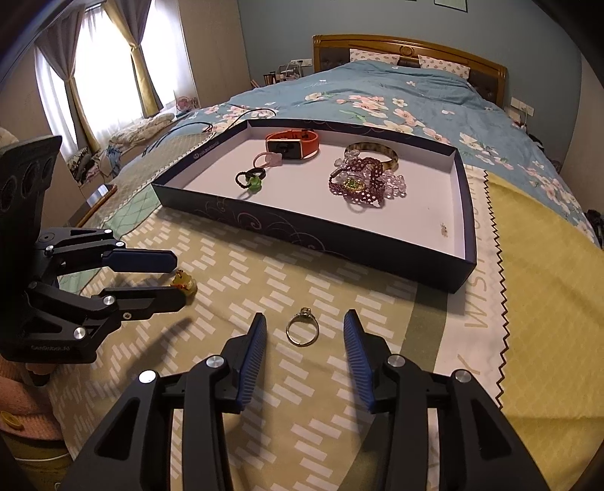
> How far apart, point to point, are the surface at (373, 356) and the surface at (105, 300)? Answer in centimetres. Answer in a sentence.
In the real scene, the surface at (373, 356) and the surface at (105, 300) are separated by 13.3 cm, point to point.
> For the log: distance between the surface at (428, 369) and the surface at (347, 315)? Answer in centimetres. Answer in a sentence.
The surface at (428, 369) and the surface at (347, 315) are 5.6 cm apart.
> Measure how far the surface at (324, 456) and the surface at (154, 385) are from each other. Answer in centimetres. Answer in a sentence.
In the real scene, the surface at (324, 456) and the surface at (154, 385) are separated by 8.3 cm, point to point.
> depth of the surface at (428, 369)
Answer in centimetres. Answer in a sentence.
The z-distance from the camera to the surface at (428, 369) is 10.3 cm.
